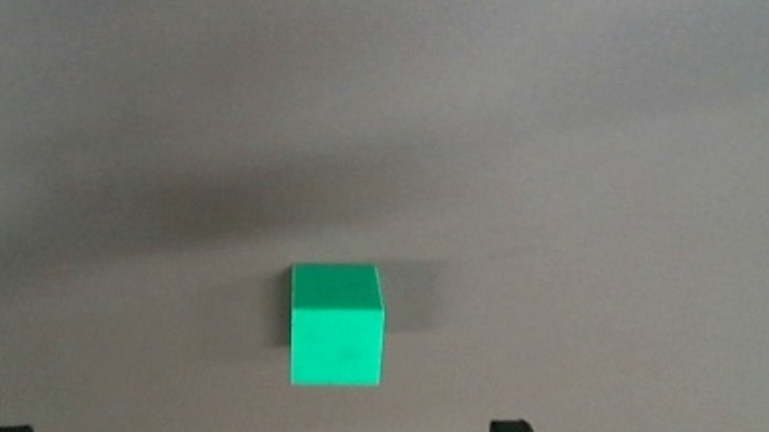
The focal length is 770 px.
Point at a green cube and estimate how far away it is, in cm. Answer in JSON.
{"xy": [337, 327], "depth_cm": 29.3}
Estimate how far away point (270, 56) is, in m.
0.287
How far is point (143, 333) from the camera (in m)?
0.331
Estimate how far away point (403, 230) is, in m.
0.315
